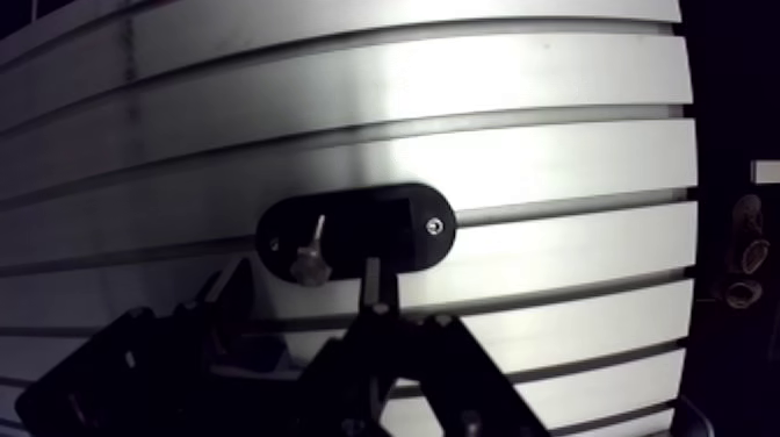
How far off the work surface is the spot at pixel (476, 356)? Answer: about 4.8 inches
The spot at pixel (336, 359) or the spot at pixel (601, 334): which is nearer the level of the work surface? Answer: the spot at pixel (601, 334)
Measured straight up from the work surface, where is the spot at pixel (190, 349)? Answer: about 4.9 inches
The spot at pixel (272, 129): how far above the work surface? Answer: about 0.0 inches
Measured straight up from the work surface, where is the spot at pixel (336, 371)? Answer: about 5.3 inches
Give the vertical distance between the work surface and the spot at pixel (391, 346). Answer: about 4.4 inches
